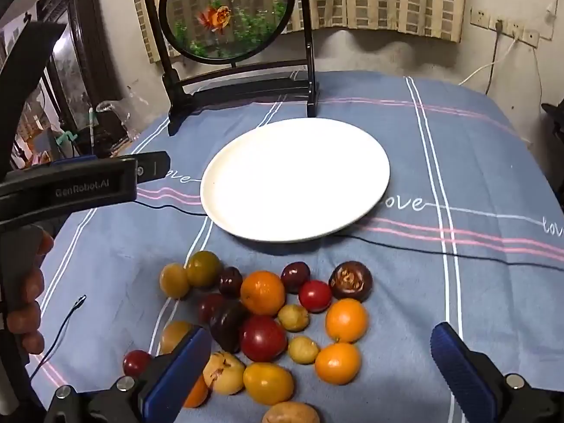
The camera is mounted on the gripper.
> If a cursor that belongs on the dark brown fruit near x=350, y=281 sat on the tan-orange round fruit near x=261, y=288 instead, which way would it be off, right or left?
Left
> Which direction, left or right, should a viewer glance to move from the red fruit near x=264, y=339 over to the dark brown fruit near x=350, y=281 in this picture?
Right
